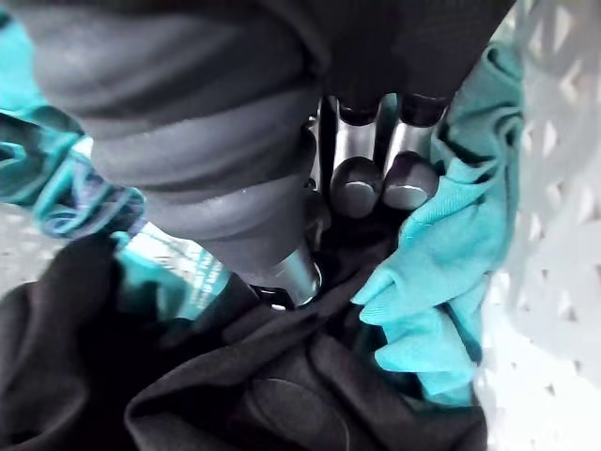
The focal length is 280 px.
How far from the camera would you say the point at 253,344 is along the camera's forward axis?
0.333 feet

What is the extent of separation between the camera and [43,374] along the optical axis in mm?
81

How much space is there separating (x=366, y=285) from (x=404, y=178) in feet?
0.11

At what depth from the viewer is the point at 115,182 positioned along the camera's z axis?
0.06 metres

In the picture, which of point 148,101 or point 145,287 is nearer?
point 148,101

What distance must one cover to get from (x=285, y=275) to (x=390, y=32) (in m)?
0.06

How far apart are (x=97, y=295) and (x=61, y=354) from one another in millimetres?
22

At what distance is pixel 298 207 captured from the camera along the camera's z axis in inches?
2.39

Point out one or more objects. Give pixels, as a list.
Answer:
- black cloth [281, 375]

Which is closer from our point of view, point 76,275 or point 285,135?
point 285,135

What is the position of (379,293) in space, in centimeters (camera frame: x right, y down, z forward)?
(2.7, 1.8, 9.0)

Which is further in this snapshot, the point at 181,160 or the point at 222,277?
the point at 222,277

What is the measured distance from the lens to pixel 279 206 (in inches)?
2.16

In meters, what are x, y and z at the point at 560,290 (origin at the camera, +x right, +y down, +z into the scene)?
(0.064, 0.013, 0.068)

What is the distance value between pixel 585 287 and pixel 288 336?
83 mm

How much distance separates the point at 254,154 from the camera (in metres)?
0.05

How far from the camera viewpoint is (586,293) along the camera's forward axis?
0.06 meters

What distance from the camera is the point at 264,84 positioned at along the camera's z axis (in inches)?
1.51
